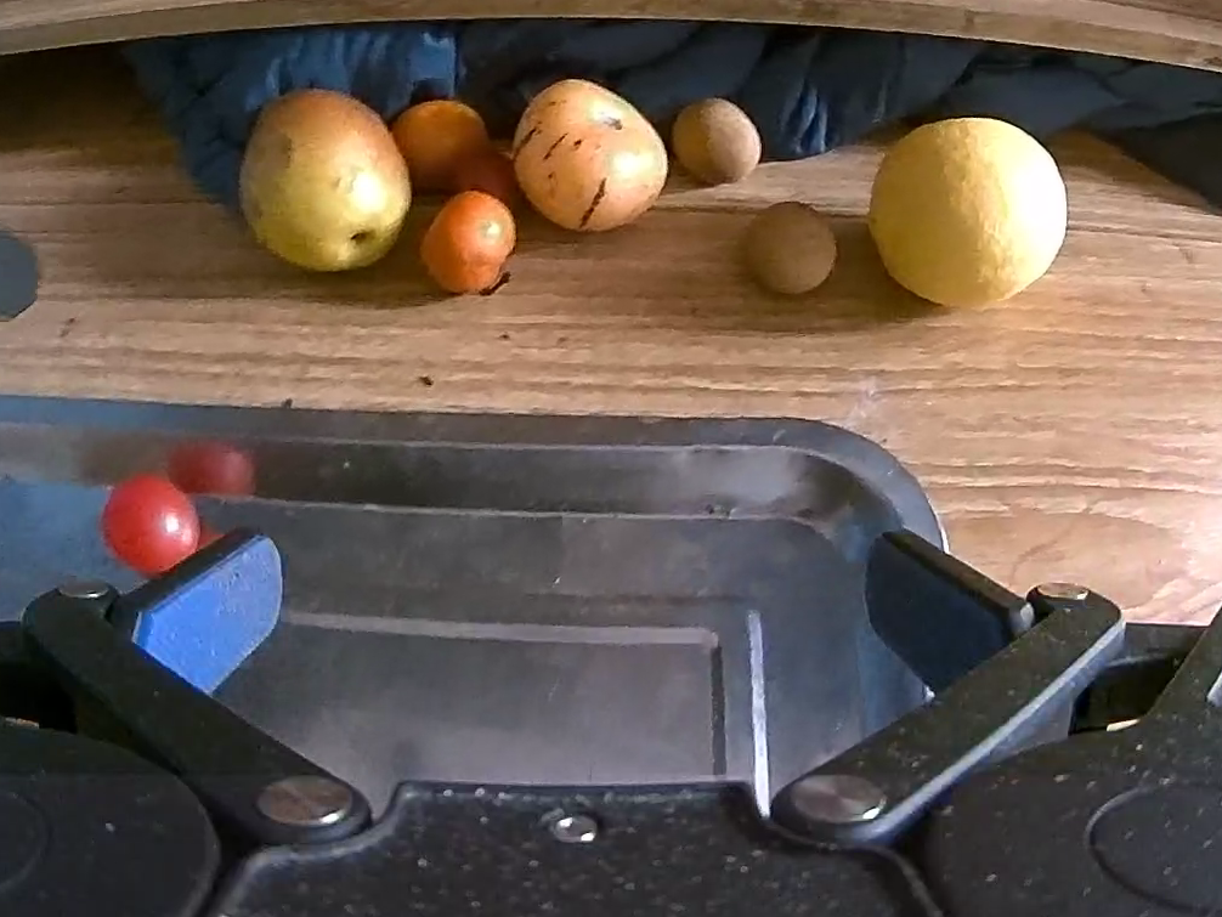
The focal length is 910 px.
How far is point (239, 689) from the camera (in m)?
0.19
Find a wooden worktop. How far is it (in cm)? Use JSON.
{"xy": [1109, 381], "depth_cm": 23.6}
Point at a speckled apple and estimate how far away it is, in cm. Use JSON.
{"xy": [589, 153], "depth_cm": 25.4}
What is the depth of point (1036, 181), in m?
0.23
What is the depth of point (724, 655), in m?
0.19
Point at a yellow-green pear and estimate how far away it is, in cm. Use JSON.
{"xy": [324, 196], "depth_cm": 24.7}
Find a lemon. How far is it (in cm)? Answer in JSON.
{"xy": [968, 211], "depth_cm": 22.8}
